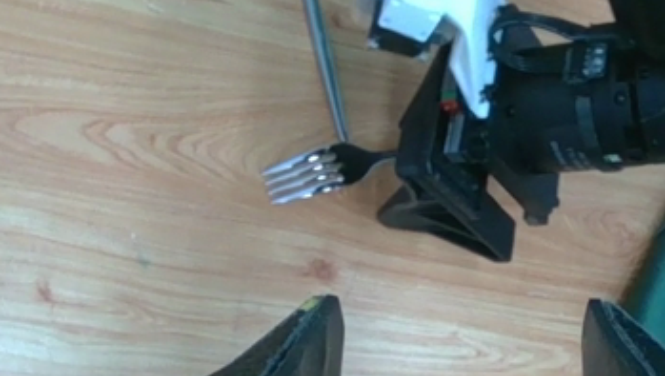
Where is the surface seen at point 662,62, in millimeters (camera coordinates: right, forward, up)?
(127, 302, 49)

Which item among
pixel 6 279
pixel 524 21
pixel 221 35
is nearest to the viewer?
pixel 524 21

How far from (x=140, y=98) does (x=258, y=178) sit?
0.070 m

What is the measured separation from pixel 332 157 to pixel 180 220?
0.084 m

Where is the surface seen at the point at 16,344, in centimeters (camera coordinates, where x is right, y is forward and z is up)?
(-13.9, 39.4, -7.1)

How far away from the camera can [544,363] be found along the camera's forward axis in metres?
0.466

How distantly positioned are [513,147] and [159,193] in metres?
0.180

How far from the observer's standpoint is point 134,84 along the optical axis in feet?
1.422

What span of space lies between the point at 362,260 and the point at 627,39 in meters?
0.199

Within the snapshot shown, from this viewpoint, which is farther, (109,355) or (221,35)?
(221,35)

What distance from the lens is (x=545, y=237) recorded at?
1.583ft

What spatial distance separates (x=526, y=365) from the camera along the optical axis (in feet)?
1.515

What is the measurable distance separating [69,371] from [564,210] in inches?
11.25

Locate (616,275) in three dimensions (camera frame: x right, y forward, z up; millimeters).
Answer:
(177, 491, -55)

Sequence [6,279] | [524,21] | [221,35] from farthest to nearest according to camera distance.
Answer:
[221,35], [6,279], [524,21]

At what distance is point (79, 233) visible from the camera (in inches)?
16.20

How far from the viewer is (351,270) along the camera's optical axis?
0.445 metres

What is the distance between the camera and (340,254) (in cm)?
44.5

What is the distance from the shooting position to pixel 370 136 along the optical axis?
46.4 cm

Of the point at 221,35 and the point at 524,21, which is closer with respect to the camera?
the point at 524,21

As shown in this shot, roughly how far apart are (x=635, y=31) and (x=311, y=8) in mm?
216

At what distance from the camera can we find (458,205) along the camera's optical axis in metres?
0.351

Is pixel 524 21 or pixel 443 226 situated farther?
pixel 443 226
